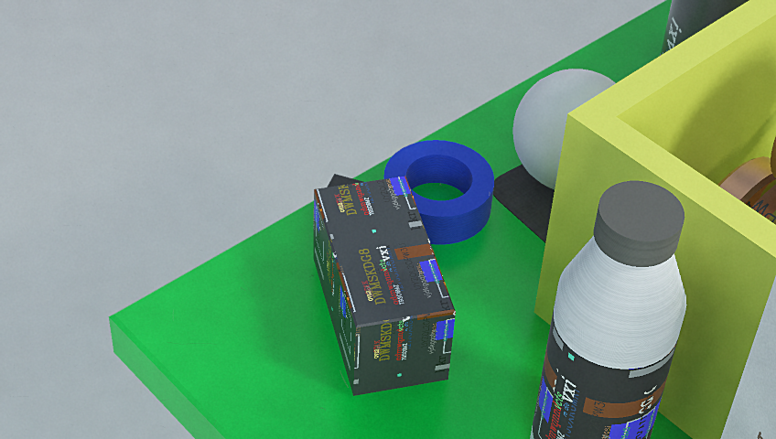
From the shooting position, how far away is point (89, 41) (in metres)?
1.74

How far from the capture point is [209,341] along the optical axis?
648 millimetres

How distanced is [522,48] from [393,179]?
113.5cm

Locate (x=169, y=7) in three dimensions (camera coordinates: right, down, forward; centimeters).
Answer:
(-26.7, -25.9, 179.3)

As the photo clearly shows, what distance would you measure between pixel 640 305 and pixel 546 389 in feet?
0.23

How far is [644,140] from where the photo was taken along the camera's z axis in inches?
22.53

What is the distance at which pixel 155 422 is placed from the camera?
1.35 meters

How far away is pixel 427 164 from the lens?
71.5 centimetres

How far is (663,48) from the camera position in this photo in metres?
0.77

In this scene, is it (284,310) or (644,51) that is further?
(644,51)

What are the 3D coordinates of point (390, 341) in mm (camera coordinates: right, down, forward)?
(1, 51, 609)

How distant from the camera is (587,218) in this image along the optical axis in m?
0.60

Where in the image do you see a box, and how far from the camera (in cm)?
(382, 285), 61.3 cm

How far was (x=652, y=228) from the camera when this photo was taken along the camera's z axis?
0.51 meters

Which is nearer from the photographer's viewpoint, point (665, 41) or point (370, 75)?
point (665, 41)

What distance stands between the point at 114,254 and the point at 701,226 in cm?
102.8

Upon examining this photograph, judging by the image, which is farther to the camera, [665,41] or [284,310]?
[665,41]

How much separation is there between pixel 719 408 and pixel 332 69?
117.1 centimetres
